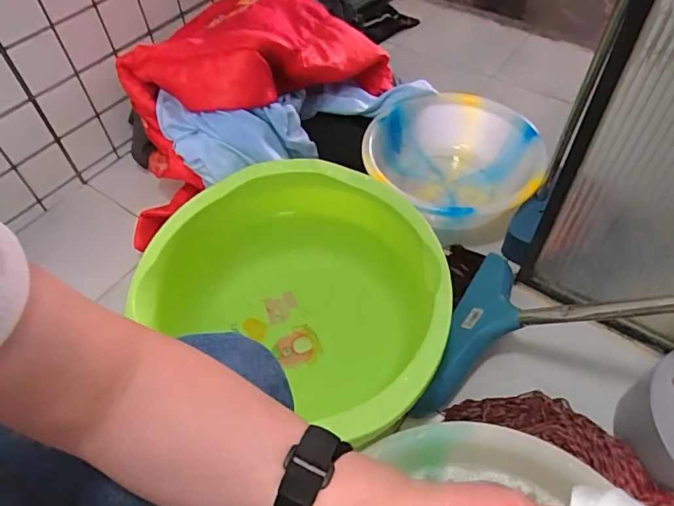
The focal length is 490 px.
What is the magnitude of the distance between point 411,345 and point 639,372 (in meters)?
0.365

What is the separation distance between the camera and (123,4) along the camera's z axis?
95.2 cm

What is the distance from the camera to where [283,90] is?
1.009 meters

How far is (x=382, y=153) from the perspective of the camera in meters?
1.007

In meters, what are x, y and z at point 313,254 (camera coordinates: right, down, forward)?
(-0.042, 0.003, 0.880)

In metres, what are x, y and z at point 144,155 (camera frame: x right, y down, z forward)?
(-0.424, -0.214, 1.080)

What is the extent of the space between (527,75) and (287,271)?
0.936 m

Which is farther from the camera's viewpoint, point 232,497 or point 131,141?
point 131,141

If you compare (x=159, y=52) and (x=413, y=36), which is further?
(x=413, y=36)

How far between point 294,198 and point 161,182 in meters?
0.418

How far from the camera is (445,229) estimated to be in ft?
3.258

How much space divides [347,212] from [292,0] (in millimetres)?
472

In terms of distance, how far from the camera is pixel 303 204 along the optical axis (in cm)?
84.5

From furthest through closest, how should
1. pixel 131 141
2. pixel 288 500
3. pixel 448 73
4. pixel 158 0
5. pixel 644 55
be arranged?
pixel 448 73 > pixel 131 141 > pixel 158 0 > pixel 644 55 > pixel 288 500

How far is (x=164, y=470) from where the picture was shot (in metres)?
0.273

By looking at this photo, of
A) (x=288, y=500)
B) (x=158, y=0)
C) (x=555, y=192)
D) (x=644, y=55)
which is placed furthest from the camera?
(x=158, y=0)

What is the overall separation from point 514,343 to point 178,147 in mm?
688

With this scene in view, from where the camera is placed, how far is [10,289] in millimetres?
221

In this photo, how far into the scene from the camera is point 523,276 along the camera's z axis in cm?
88.9

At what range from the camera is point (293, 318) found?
85.0 centimetres

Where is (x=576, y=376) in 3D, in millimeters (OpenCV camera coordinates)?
(396, 204, 814)

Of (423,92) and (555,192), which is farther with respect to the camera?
(423,92)

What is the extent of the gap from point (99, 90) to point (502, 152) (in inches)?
33.04
